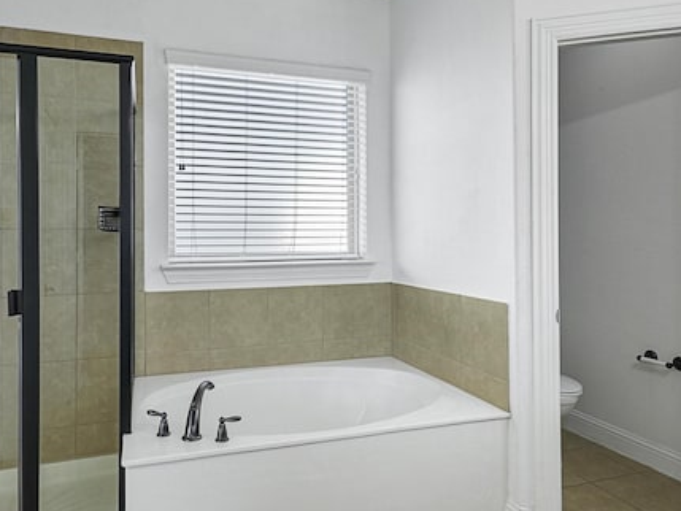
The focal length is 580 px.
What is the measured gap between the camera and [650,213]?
9.99 feet

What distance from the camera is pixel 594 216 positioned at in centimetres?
341

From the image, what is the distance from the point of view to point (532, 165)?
7.49ft

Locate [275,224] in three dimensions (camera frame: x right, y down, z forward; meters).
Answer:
(-0.36, -0.17, 3.12)

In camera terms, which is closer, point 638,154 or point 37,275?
point 37,275

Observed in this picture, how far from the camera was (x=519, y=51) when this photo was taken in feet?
7.48

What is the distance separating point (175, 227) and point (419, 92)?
144cm

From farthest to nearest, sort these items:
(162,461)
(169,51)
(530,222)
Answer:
(169,51), (530,222), (162,461)

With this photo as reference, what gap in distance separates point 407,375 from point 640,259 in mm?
1357

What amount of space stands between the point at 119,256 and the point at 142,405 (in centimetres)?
72

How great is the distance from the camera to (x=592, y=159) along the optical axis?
3395 mm

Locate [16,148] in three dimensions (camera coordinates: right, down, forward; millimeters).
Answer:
(-1121, -371, 1924)

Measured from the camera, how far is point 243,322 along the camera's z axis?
3020 mm

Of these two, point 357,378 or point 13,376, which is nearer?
point 13,376

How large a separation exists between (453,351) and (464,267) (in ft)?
1.34

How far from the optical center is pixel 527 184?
7.54 feet

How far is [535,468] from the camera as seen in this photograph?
2.33 m

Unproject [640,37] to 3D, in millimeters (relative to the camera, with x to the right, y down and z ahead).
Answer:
(1114, -816, 2208)

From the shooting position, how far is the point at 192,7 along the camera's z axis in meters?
2.88

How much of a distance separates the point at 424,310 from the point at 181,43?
184cm

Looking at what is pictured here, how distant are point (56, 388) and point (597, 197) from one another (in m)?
2.92

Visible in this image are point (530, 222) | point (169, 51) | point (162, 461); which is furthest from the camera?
point (169, 51)

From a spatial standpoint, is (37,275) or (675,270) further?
(675,270)
